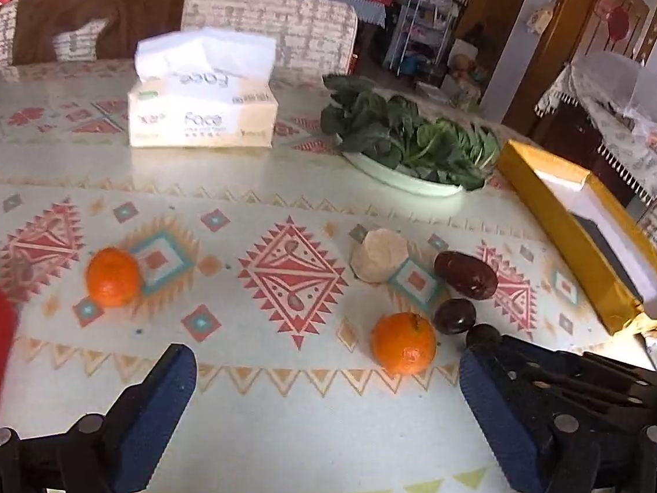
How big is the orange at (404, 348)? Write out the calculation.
Actual size ≈ 3.4 cm
Edges: (404, 312), (404, 374)
Size in the image = 374 - 312 = 62 px
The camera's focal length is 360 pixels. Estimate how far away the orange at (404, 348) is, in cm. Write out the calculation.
Distance from the camera = focal length × actual size / size in the image = 360 × 3.4 / 62 = 19.7 cm
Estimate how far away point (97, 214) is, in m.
0.227
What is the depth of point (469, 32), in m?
3.048
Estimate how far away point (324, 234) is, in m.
0.274
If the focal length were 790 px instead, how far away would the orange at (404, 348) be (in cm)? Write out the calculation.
Distance from the camera = focal length × actual size / size in the image = 790 × 3.4 / 62 = 43.3 cm
